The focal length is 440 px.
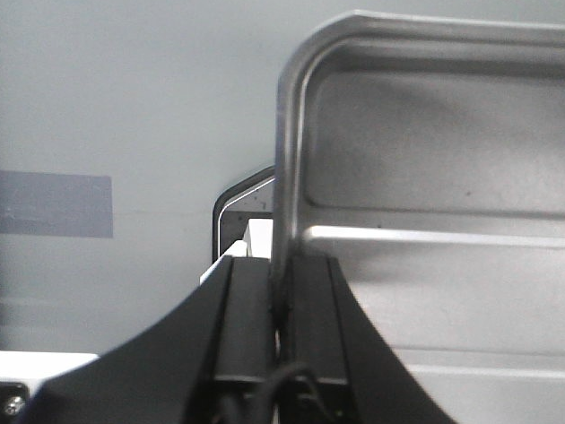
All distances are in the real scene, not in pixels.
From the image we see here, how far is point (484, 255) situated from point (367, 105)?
0.055m

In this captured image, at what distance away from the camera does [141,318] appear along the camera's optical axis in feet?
3.745

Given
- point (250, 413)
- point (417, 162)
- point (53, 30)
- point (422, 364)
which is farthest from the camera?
point (53, 30)

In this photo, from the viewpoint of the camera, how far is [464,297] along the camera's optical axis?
13.4cm

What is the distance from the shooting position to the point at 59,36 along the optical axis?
94.0 centimetres

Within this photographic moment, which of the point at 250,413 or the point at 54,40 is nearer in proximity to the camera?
the point at 250,413

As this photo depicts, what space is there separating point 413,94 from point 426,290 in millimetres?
58

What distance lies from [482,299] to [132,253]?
0.963 m

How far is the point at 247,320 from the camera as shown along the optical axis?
9.9 centimetres

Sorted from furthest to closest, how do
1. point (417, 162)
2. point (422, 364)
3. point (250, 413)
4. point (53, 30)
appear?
point (53, 30)
point (422, 364)
point (417, 162)
point (250, 413)

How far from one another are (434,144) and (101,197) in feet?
3.119

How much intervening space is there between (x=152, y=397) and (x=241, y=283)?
0.048 metres

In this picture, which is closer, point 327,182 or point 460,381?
point 327,182

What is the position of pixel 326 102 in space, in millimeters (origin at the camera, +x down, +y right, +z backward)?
(-32, 13, -129)

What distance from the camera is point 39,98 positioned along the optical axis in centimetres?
95.6

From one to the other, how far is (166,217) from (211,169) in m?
0.147

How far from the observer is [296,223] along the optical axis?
131 mm

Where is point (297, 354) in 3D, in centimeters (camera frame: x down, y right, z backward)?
(2.7, 0.3, -8.4)

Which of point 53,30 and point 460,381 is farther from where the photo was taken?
point 53,30

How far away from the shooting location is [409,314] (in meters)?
0.142

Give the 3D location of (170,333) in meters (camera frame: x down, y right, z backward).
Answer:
(0.023, -0.021, -0.084)

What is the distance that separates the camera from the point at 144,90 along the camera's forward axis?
3.029 feet

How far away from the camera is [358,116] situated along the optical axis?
0.126 meters
